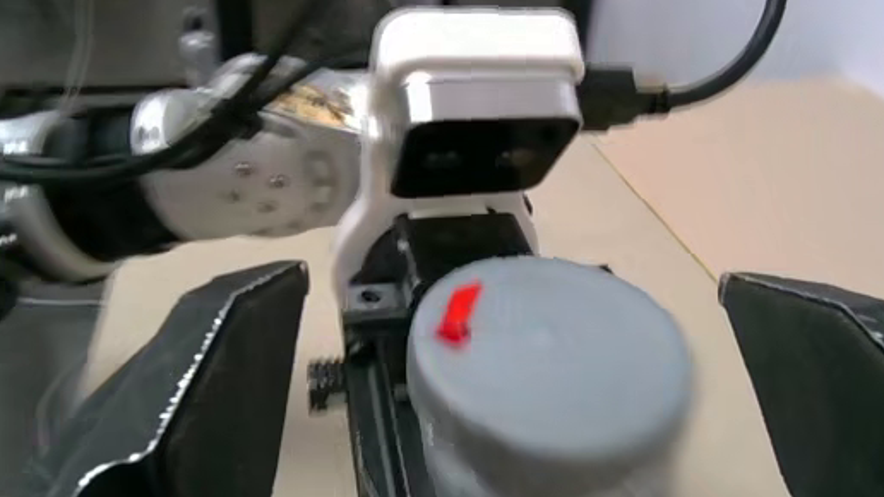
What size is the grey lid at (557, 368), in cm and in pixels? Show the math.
Real size ≈ 4.4 cm
Edges: (408, 368), (689, 368)
Size in pixels = 689 - 408 = 281 px
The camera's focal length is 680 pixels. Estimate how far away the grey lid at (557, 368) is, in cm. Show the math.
Depth = focal length × real size / size in pixels = 680 × 4.4 / 281 = 10.6 cm
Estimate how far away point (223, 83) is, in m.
0.245
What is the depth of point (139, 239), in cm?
25.0
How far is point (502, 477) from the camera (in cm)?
9.9
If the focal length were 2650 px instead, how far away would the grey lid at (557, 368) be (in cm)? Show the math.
Depth = focal length × real size / size in pixels = 2650 × 4.4 / 281 = 41.5 cm
